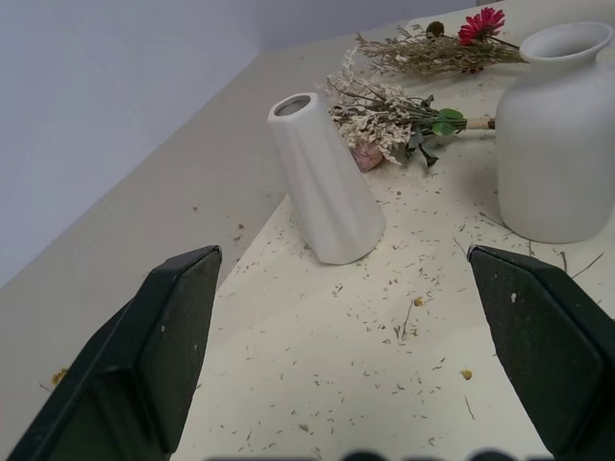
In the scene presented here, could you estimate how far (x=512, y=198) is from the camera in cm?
26.1

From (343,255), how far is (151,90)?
55.2 cm

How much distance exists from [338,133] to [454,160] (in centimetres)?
14.9

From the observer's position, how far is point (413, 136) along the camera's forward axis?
355mm

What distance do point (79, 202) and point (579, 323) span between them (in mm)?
677

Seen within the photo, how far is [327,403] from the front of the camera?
0.239m

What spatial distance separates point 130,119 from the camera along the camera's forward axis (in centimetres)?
64.9

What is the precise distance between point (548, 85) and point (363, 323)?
0.185 m

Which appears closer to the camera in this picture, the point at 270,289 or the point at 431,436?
the point at 431,436

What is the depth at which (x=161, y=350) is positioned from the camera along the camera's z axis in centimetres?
6.6

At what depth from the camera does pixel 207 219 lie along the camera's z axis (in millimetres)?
452

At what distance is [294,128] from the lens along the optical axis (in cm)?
25.2

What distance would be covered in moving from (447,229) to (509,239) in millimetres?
46

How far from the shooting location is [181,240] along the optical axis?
44.0 cm

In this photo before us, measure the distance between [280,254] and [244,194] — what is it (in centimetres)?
13.4

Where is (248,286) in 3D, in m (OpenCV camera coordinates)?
(-0.053, 0.048, 0.340)

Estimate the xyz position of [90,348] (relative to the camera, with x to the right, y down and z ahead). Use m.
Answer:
(-0.036, 0.019, 0.063)

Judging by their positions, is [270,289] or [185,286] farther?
[270,289]

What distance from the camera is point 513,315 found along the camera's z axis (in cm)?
8.4

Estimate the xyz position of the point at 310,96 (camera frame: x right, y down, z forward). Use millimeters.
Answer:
(2, -95, 262)

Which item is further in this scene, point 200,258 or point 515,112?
point 515,112

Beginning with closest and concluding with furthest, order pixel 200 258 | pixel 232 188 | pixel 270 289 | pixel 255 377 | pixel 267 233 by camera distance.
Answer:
pixel 200 258, pixel 255 377, pixel 270 289, pixel 267 233, pixel 232 188

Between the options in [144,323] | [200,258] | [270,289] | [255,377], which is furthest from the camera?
[270,289]
